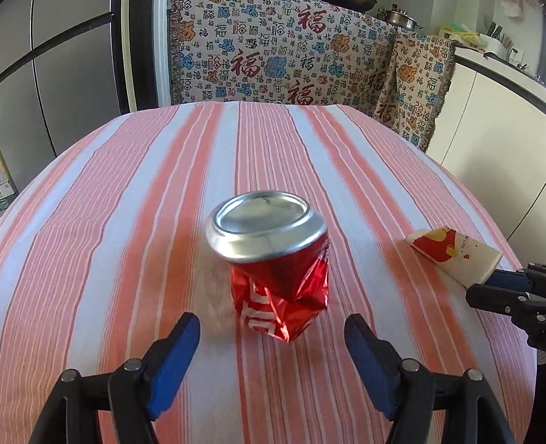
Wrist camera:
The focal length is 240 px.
**What is the distance between the camera and the patterned throw at (295, 67)? In centimetres, please.**
about 86.0 cm

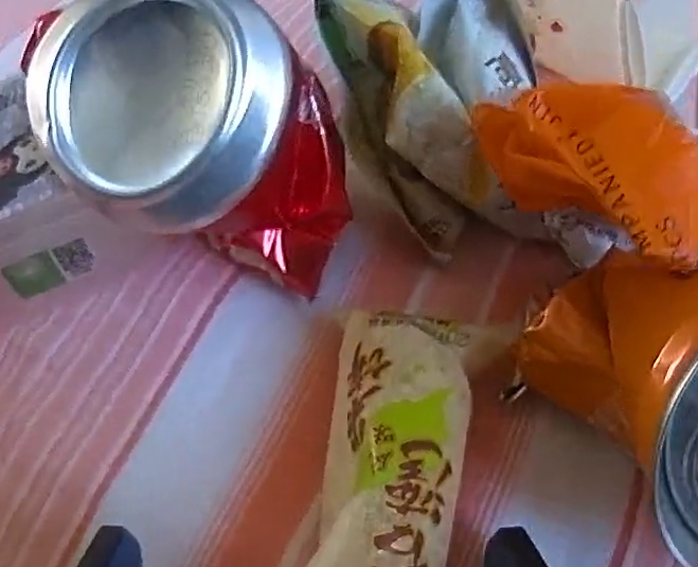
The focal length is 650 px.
**What is the distance between the camera and the spot at pixel (169, 120)? In centimetres, please.**
about 11.8 cm

